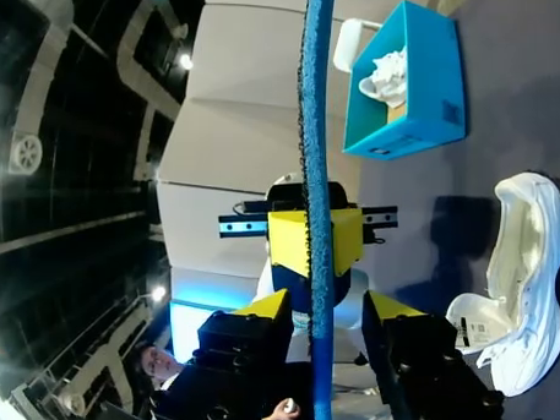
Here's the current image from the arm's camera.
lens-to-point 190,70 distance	177 centimetres.
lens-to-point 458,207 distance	40 centimetres.
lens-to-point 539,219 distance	16 centimetres.
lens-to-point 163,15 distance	366 centimetres.
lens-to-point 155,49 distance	408 centimetres.
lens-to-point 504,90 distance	27 centimetres.
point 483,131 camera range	33 centimetres.
